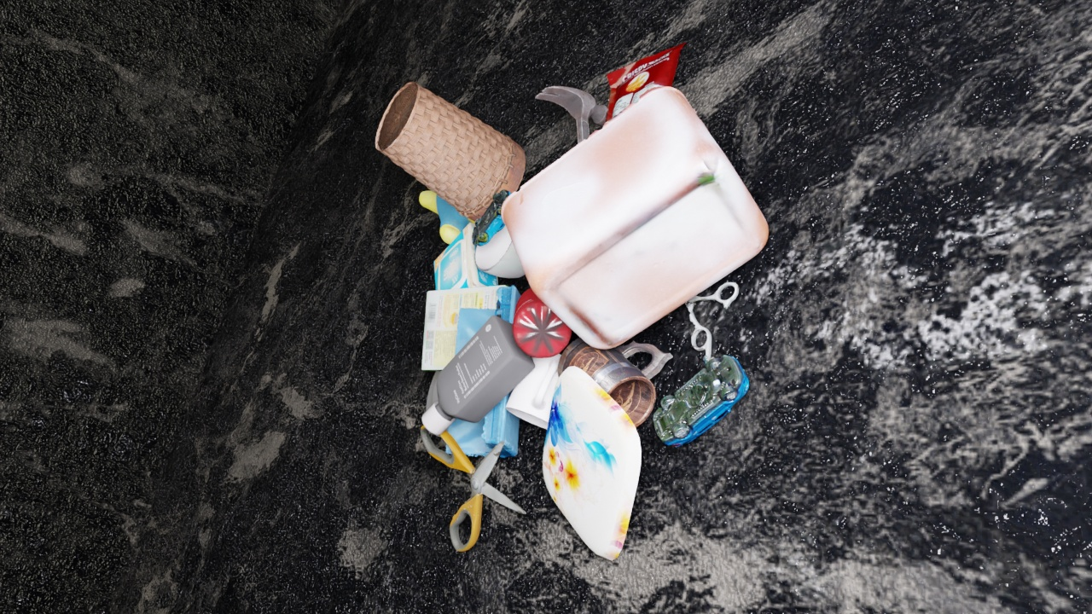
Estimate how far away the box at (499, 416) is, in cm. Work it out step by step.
Endpoints: (501, 285), (501, 456)
True size ≈ 24.4 cm
Size in the image = 456 − 285 = 171 px
Focal length ≈ 780 px
Depth = focal length × true size ÷ size in the image = 780 × 24.4 ÷ 171 = 111.3 cm
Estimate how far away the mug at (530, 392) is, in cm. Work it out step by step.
Endpoints: (558, 354), (541, 428)
True size ≈ 9.8 cm
Size in the image = √((558 − 541)² + (428 − 354)²) = 76 px
Depth = focal length × true size ÷ size in the image = 780 × 9.8 ÷ 76 = 100.6 cm
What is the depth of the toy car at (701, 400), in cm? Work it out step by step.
Endpoints: (659, 437), (741, 365)
True size ≈ 11.7 cm
Size in the image = √((741 − 659)² + (437 − 365)²) = 109 px
Depth = focal length × true size ÷ size in the image = 780 × 11.7 ÷ 109 = 83.7 cm
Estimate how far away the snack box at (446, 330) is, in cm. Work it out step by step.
Endpoints: (500, 285), (424, 370)
True size ≈ 18.2 cm
Size in the image = √((500 − 424)² + (370 − 285)²) = 114 px
Depth = focal length × true size ÷ size in the image = 780 × 18.2 ÷ 114 = 124.5 cm
